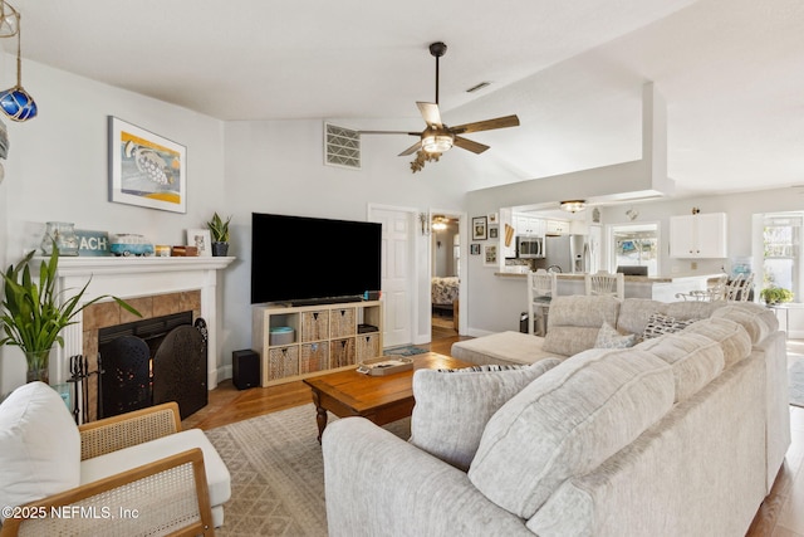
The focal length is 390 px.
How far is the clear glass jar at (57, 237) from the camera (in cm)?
234.2
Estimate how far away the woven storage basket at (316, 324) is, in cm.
412.1
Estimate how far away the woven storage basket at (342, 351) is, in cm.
434.2
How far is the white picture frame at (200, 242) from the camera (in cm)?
346.3
